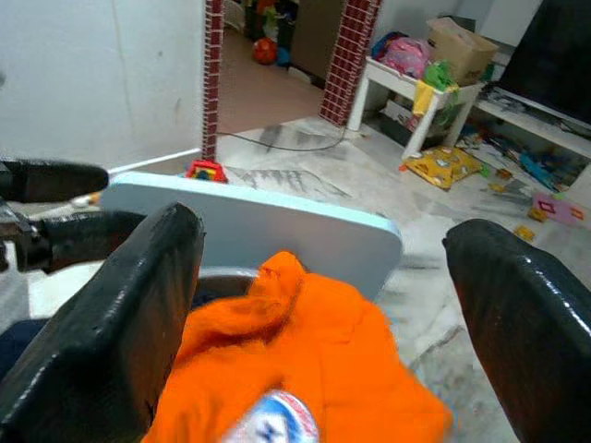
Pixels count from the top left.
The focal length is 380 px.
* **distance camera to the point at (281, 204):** 0.425 m
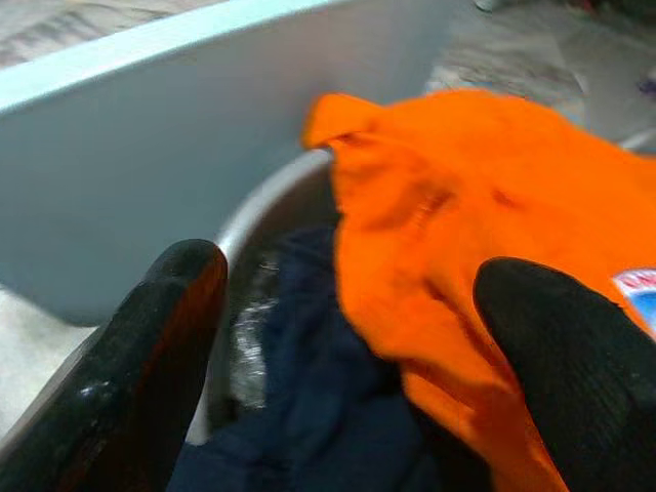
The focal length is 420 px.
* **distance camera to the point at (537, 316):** 0.078 m
